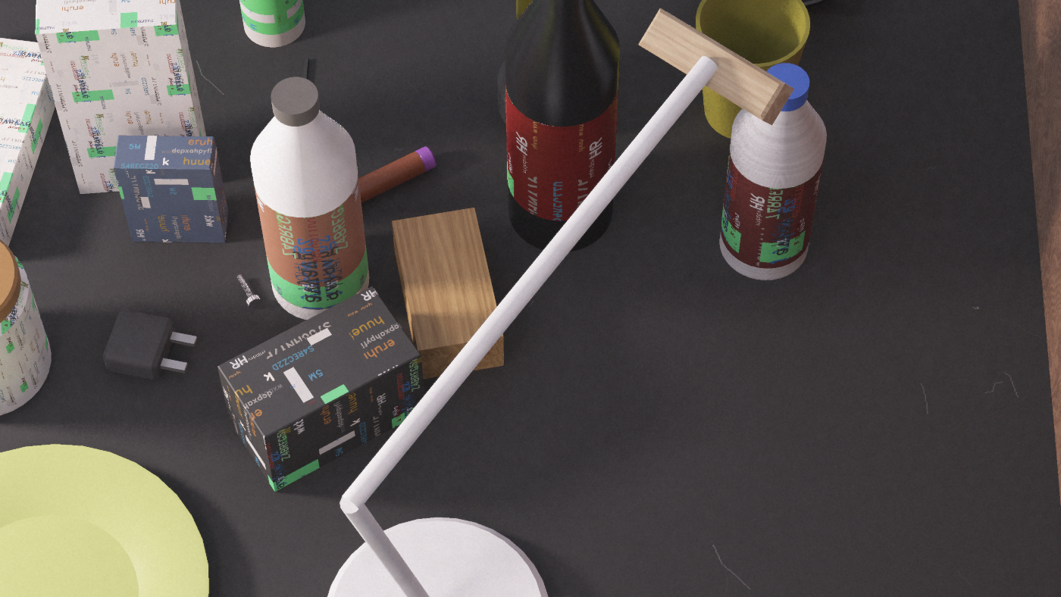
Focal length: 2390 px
(1) Is point (855, 358) at less than 1 m from the camera? Answer yes or no.
Solution: no
(2) Give me the range from the camera to the block near (445, 286). Report lengths in metres. Answer in a sentence.
Solution: Along the camera's viewing axis, the block near (445, 286) is 1.7 m out.
(3) How far back from the lens is the box near (323, 387) (metres)? Answer in a sentence.
Solution: Measured from the camera, the box near (323, 387) is 1.6 m away.
(4) Please verify whether the lens is less than 0.81 m from point (301, 289). Answer yes or no.
Solution: no
(5) Of the two, point (683, 29) and point (970, 258), which is closest to the camera? Answer in a sentence.
Solution: Comparing point (683, 29) and point (970, 258), the smaller distance from the camera belongs to point (683, 29).
(6) Distance from point (156, 176) to the box near (323, 387) (metres)? Answer in a sentence.
Solution: The straight-line distance between the box near (323, 387) and point (156, 176) is 0.2 m.
